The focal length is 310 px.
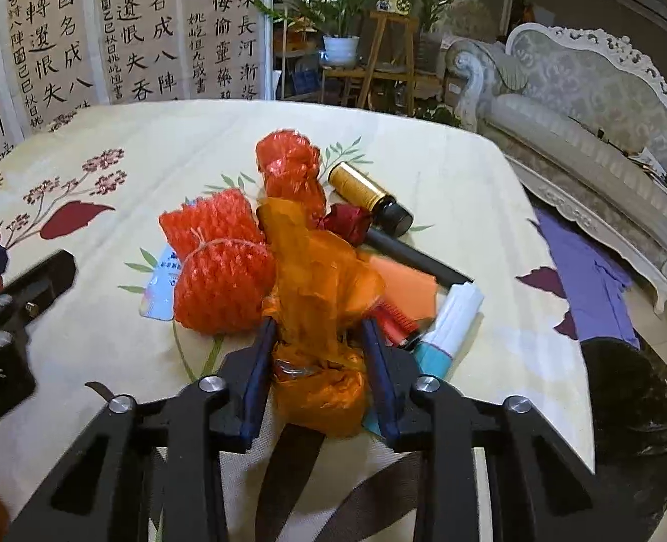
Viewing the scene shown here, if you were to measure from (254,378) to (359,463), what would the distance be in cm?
6.7

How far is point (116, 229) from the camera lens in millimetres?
191

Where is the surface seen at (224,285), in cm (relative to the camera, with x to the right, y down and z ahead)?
(-4.5, 0.7, 12.3)

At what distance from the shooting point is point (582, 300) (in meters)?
0.958

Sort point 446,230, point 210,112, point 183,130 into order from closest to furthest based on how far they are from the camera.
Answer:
point 446,230 < point 183,130 < point 210,112

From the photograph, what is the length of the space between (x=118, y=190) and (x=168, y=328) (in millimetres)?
168

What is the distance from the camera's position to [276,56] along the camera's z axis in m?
1.133

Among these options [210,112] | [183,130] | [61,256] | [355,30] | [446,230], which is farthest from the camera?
[355,30]

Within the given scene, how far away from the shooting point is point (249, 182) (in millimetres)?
239

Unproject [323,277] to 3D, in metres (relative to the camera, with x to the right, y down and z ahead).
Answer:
(-0.003, 0.002, 0.106)

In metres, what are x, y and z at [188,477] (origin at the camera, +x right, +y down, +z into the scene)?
(-0.028, 0.042, 0.047)

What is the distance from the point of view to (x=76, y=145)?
0.292 meters

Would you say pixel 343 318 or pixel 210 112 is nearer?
pixel 343 318

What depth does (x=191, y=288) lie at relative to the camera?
0.408 feet

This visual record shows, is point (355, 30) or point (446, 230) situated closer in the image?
point (446, 230)

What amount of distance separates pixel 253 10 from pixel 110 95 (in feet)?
1.902

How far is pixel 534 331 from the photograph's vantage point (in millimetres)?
157

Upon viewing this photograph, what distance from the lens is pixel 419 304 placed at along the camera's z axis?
151mm

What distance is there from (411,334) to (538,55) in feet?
7.492

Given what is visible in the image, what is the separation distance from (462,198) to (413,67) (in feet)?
4.010

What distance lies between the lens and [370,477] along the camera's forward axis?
0.109 meters

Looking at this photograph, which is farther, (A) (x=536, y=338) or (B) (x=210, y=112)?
(B) (x=210, y=112)

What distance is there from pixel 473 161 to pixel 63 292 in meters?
0.359
